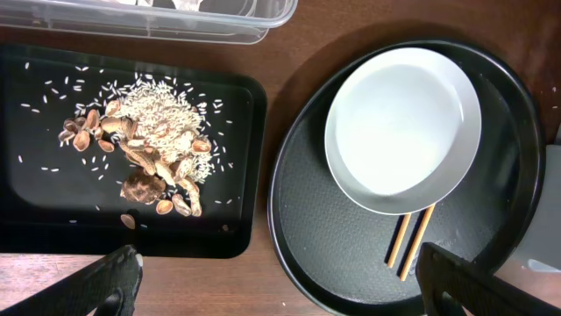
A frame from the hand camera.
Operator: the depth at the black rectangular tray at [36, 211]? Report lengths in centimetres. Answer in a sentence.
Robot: In this image, the depth of the black rectangular tray at [36, 211] is roughly 29cm.
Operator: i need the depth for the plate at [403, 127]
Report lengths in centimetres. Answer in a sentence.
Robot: In this image, the depth of the plate at [403, 127] is roughly 34cm.
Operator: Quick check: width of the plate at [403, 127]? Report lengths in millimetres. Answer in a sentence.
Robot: The breadth of the plate at [403, 127] is about 188mm.
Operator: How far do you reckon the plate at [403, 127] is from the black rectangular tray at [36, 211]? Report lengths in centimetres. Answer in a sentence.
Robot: The straight-line distance between the plate at [403, 127] and the black rectangular tray at [36, 211] is 41cm.
